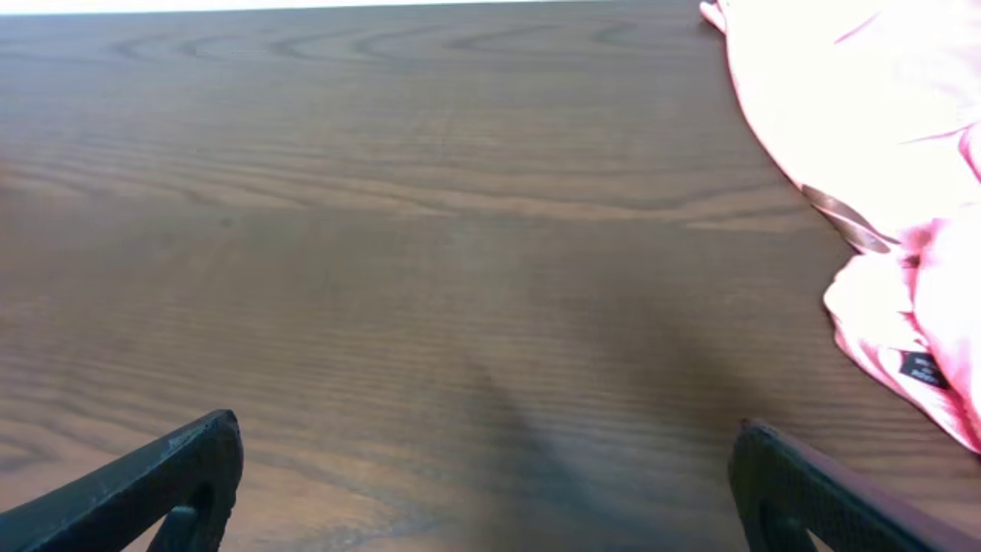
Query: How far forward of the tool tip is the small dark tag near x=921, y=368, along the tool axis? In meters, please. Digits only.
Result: 0.112
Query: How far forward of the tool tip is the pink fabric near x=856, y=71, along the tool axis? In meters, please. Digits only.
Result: 0.328
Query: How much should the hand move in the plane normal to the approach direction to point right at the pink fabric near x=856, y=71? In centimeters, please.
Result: 27.5 to the right, 5.6 up
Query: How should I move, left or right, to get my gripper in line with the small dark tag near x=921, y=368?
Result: right
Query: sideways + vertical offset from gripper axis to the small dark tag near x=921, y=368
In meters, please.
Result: 0.194 to the right, 0.058 down
